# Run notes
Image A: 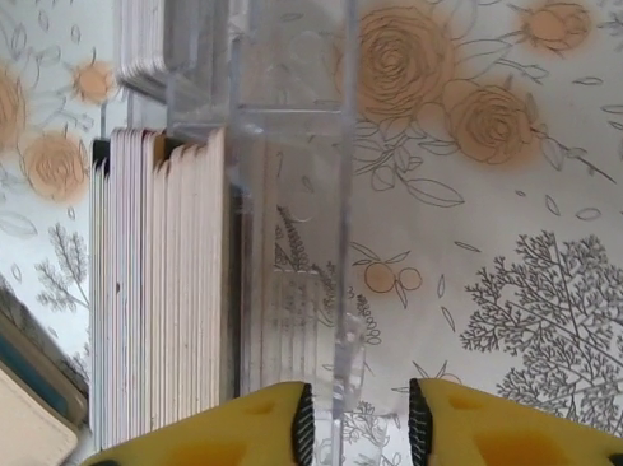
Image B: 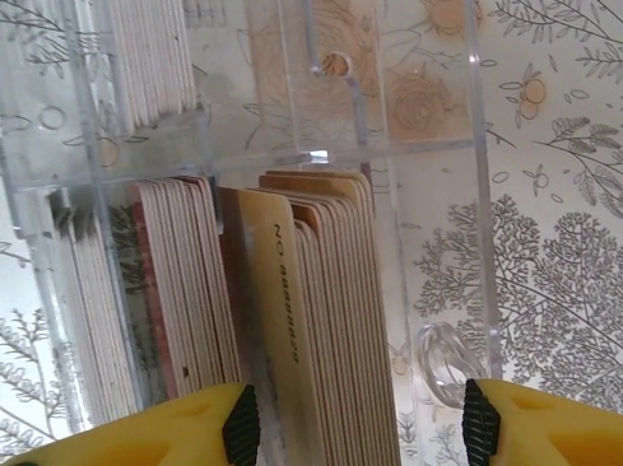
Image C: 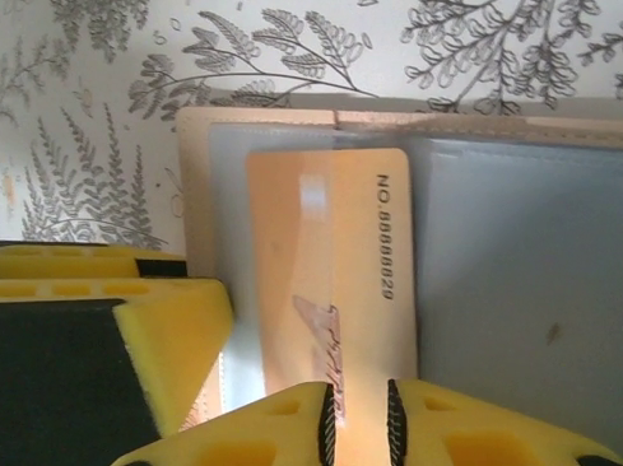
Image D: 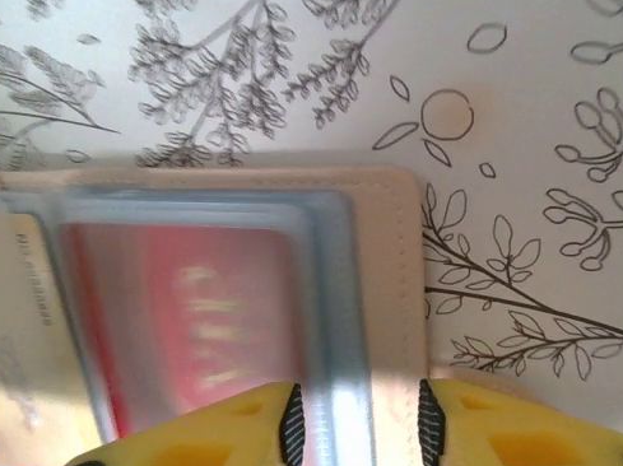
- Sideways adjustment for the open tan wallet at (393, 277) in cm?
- right 0.6 cm
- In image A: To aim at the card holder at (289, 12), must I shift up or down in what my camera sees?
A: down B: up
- B: up
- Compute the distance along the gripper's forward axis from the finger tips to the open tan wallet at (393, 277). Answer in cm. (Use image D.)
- 1.3 cm
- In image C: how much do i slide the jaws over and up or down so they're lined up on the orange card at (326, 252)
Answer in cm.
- left 0.7 cm and up 1.6 cm
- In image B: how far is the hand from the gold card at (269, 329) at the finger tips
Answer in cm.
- 2.4 cm
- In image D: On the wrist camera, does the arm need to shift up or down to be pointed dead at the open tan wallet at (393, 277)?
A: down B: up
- B: up
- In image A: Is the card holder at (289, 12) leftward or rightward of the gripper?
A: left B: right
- A: left
